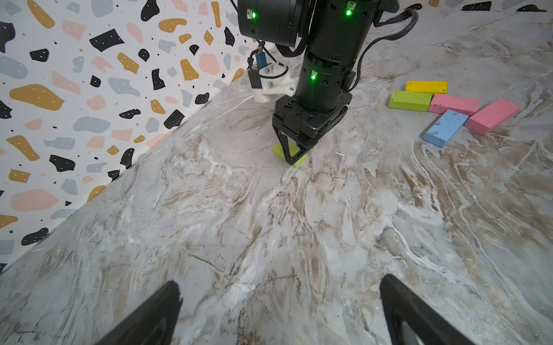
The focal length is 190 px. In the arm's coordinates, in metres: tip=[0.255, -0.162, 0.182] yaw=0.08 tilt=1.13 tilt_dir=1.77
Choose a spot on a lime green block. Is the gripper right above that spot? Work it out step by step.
Lime green block: at (406, 99)
Spot straight below the gripper: (308, 315)
Offset right in the image ≈ 0.212 m
Offset up in the image ≈ 0.301 m
Image right, in the arm's axes = (cos(yaw), sin(yaw)) = (cos(0.08), sin(0.08)) = (0.997, 0.080)
Image up, in the arm's axes = (-sin(yaw), cos(yaw)) = (-0.080, 0.997)
Move = offset right × image right + offset up × image up = 0.212 × (0.997, 0.080) + 0.301 × (-0.080, 0.997) = (0.187, 0.317) m
Goal = tip + move = (0.255, -0.162) + (0.187, 0.317) = (0.442, 0.155) m
Distance to move = √(0.187² + 0.317²) = 0.368 m
Lined up (within 0.02 m)? 0.368 ≥ 0.02, so no
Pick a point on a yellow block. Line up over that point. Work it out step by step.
Yellow block: at (417, 86)
Spot straight below the gripper: (308, 315)
Offset right in the image ≈ 0.242 m
Offset up in the image ≈ 0.330 m
Image right, in the arm's axes = (cos(yaw), sin(yaw)) = (cos(0.08), sin(0.08)) = (0.997, 0.080)
Image up, in the arm's axes = (-sin(yaw), cos(yaw)) = (-0.080, 0.997)
Move = offset right × image right + offset up × image up = 0.242 × (0.997, 0.080) + 0.330 × (-0.080, 0.997) = (0.215, 0.348) m
Goal = tip + move = (0.255, -0.162) + (0.215, 0.348) = (0.470, 0.186) m
Distance to move = √(0.215² + 0.348²) = 0.409 m
Lined up to begin with (within 0.02 m)? 0.409 ≥ 0.02, so no
